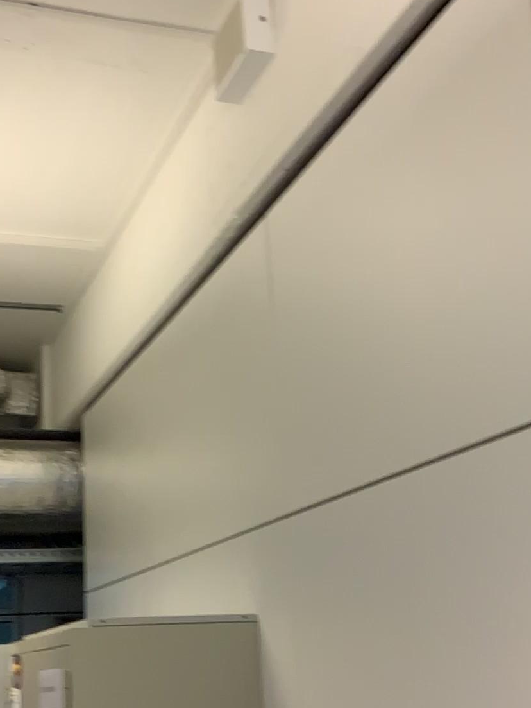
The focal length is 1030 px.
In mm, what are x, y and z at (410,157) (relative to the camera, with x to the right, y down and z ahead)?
(296, -403, 2153)

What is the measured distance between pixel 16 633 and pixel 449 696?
3.38m

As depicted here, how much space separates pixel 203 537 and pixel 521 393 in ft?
5.52

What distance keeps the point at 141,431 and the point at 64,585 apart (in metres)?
1.35

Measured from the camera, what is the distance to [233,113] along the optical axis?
3.11 meters

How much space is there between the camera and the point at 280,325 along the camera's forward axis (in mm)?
2745

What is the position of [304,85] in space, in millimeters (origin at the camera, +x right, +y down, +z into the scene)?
(97, -675, 2622)

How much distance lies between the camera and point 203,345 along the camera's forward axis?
3304mm

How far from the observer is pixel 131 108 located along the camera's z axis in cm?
335

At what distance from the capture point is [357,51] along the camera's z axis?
7.68 ft

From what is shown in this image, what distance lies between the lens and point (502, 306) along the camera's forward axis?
1.82m

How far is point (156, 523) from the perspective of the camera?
3.72 m

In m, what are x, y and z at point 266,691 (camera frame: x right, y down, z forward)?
(0.00, 0.88, 2.65)

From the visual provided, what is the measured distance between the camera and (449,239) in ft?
6.55

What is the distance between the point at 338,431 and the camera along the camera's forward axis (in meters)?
2.39
